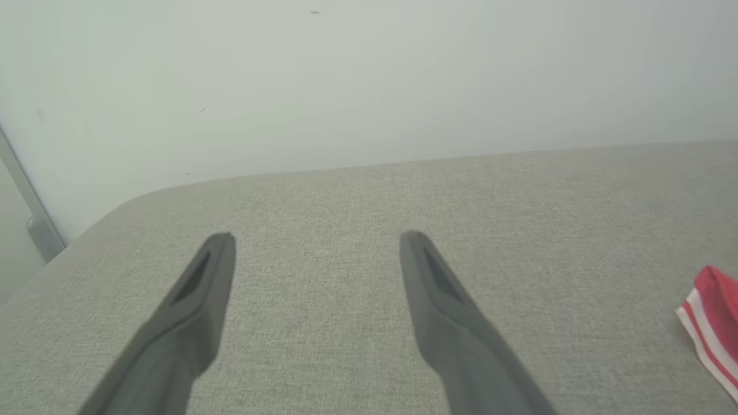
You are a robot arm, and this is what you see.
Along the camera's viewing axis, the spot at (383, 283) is 299mm out.
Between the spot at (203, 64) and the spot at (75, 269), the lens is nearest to the spot at (75, 269).
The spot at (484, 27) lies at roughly 594mm from the camera.
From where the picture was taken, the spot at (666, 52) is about 599mm away.
